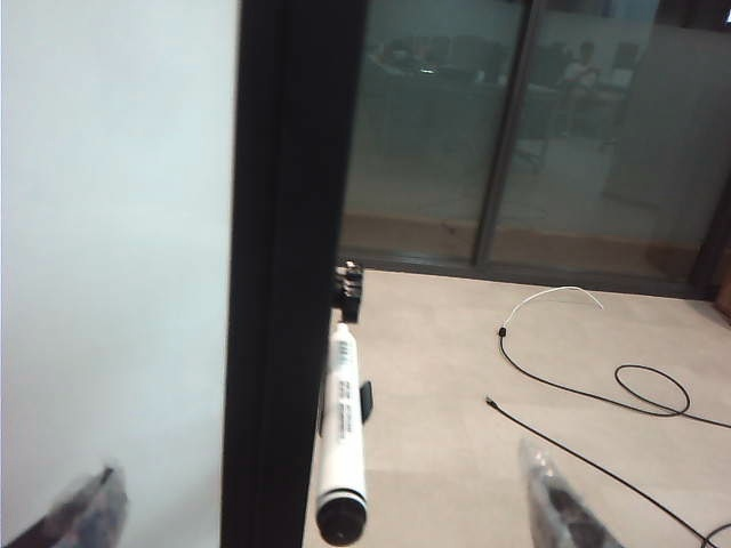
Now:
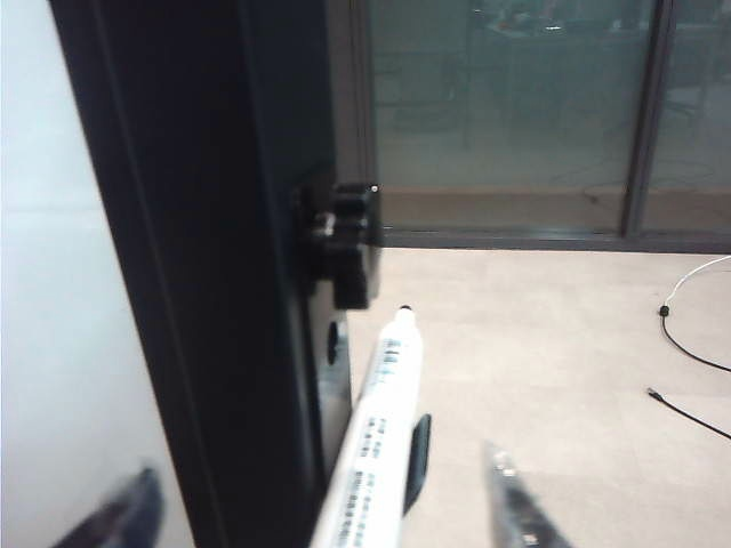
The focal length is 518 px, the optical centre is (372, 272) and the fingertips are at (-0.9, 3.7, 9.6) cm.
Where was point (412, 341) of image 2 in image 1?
[352, 343]
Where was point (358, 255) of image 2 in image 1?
[358, 300]
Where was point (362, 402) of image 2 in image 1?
[333, 373]
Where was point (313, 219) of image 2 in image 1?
[336, 279]
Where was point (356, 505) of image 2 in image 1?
[344, 416]
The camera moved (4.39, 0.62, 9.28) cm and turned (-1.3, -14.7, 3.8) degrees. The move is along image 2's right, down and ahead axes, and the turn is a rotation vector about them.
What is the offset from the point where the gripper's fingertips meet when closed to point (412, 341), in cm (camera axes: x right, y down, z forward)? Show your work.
Same point in image 1: (352, 343)
Lens distortion: small
With the camera's turn undone = (352, 343) rotated by (1.3, 14.7, -3.8) degrees = (491, 329)
Shift in x = 491 - 412 = 79 px
Pixels from centre = 491 - 372 = 119 px
Depth = (focal length · move right - pixels from centre · move ahead) / shift = (518 · 4.39 - 119 · 9.28) / 79 = (2274.02 - 1104.32) / 79 = 1169.7 / 79 = 14.8 cm
Right of the camera = (x - centre x) · depth / focal length = (412 - 372) · 14.8 / 518 = 1.1 cm
Down from the camera = (y - centre y) · depth / focal length = (341 - 272) · 14.8 / 518 = 2.0 cm
Offset = (right, down, depth) - fingertips = (1.1, 2.0, 14.8) - (-0.9, 3.7, 9.6) = (2.0, -1.7, 5.2) cm
Would the fingertips close on that exact spot? no
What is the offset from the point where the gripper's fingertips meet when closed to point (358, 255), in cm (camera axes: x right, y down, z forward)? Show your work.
Same point in image 1: (358, 300)
Lens distortion: small
With the camera's turn undone = (358, 300) rotated by (1.3, 14.7, -3.8) degrees = (494, 285)
Shift in x = 494 - 358 = 136 px
Pixels from centre = 494 - 372 = 122 px
Depth = (focal length · move right - pixels from centre · move ahead) / shift = (518 · 4.39 - 122 · 9.28) / 136 = (2274.02 - 1132.16) / 136 = 1141.86 / 136 = 8.4 cm
Right of the camera = (x - centre x) · depth / focal length = (358 - 372) · 8.4 / 518 = -0.2 cm
Down from the camera = (y - centre y) · depth / focal length = (255 - 272) · 8.4 / 518 = -0.3 cm
Offset = (right, down, depth) - fingertips = (-0.2, -0.3, 8.4) - (-0.9, 3.7, 9.6) = (0.7, -4.0, -1.2) cm
Would the fingertips close on that exact spot? no
